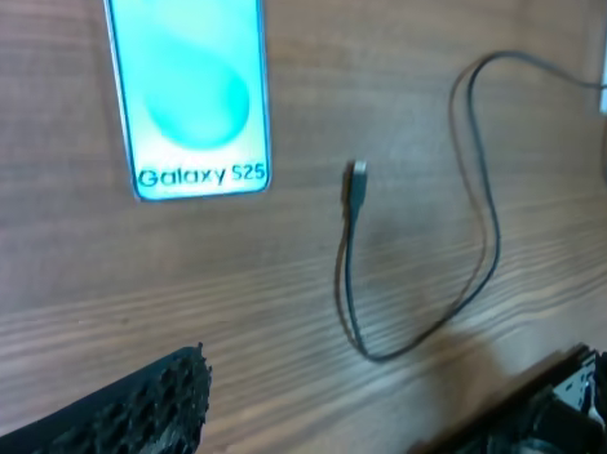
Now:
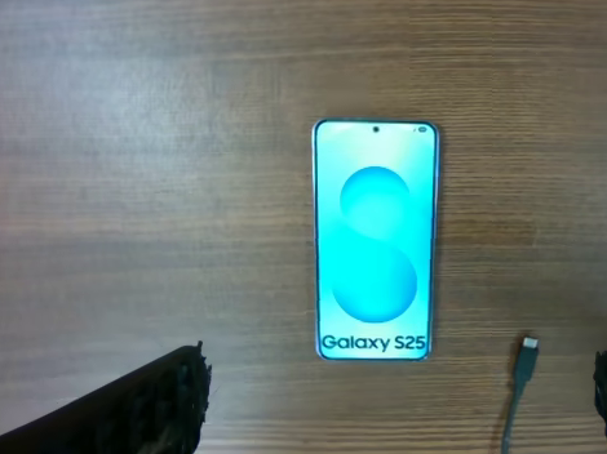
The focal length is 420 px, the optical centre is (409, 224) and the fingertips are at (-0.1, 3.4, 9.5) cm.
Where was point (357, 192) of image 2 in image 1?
out of view
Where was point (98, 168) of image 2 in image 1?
out of view
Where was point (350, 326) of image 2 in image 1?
[175, 158]
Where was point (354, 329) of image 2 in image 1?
[180, 160]
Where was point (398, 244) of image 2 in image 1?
[223, 52]
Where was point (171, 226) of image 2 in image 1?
out of view
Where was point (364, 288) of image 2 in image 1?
[187, 107]
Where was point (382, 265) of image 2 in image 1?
[205, 77]
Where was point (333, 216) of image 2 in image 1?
[136, 8]
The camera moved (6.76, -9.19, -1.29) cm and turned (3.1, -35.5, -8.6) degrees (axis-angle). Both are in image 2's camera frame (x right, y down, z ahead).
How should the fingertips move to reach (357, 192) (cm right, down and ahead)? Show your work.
Match in image 1: out of view, so can't triangulate
Depth by eye ≈ 24.3 cm
Right of the camera = (x - centre x) * depth / focal length = (357 - 409) * 24.3 / 420 = -3.0 cm
Down from the camera = (y - centre y) * depth / focal length = (192 - 224) * 24.3 / 420 = -1.9 cm
Offset = (right, down, depth) - fingertips = (-3.0, -1.9, 24.3) - (-0.1, 3.4, 9.5) = (-2.9, -5.3, 14.8) cm
Between the fingers? no
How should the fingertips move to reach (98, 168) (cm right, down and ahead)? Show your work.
Match in image 1: out of view, so can't triangulate
Depth by eye ≈ 24.0 cm
Right of the camera ≈ -18.0 cm
Down from the camera ≈ -3.3 cm
Offset = (right, down, depth) - fingertips = (-18.0, -3.3, 24.0) - (-0.1, 3.4, 9.5) = (-17.9, -6.7, 14.5) cm
Between the fingers? no
